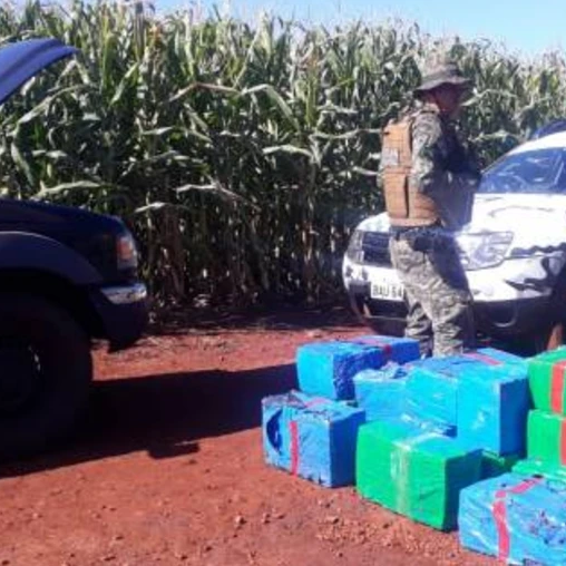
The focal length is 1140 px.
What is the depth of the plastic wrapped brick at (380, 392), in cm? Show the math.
Endpoints: (389, 363), (388, 419)
Real size ~ 26.0 cm
Apparent size = sqrt((389 - 388)**2 + (419 - 363)**2) = 56 px
Distance from the camera = focal length * real size / apparent size = 1140 * 26.0 / 56 = 529.3 cm
